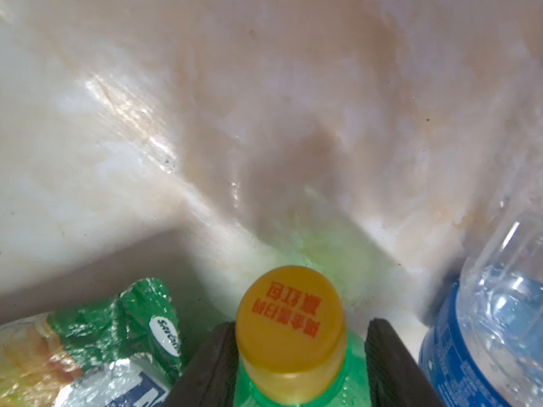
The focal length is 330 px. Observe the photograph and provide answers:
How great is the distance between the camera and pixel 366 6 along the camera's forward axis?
71 millimetres

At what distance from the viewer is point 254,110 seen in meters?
0.086

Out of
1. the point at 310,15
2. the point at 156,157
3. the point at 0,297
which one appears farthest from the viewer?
the point at 0,297

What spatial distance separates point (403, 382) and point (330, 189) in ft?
0.174

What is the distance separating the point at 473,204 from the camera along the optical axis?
11.9 centimetres

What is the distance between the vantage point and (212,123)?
87mm

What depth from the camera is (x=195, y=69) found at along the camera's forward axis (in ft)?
0.254

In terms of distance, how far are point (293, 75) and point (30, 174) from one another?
2.90 inches

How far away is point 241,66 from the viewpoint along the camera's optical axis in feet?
0.256

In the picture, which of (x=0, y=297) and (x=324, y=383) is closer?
(x=324, y=383)

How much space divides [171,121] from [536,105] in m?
0.110

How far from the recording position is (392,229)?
122mm

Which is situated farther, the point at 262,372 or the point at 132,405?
the point at 132,405

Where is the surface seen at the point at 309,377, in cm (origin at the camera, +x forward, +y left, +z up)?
(8.4, -1.0, -3.8)

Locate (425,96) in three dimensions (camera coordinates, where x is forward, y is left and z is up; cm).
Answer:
(8.8, -4.5, 2.9)

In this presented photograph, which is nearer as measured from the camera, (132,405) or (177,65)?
(177,65)

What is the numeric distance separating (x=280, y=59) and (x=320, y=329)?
0.210ft

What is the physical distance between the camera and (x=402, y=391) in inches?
2.76

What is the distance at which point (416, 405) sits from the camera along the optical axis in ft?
0.218

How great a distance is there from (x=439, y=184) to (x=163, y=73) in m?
0.094

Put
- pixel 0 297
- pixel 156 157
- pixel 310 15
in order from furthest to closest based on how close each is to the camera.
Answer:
pixel 0 297, pixel 156 157, pixel 310 15

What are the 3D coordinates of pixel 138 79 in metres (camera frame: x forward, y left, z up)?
(0.078, 0.032, 0.028)

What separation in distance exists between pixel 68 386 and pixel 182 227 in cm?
5.4
